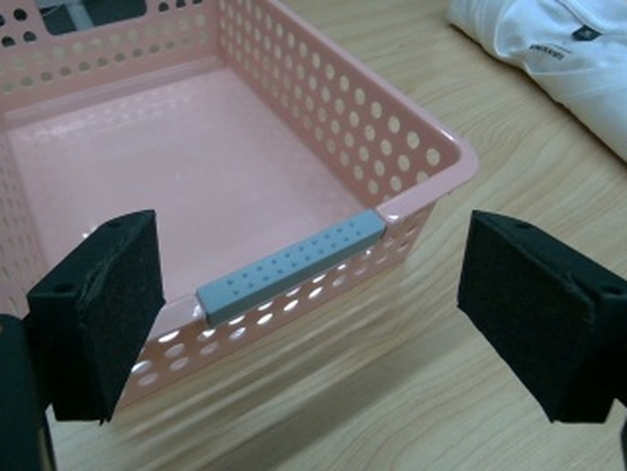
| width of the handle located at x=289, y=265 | 14 mm. |
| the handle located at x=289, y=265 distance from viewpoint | 156 mm. |
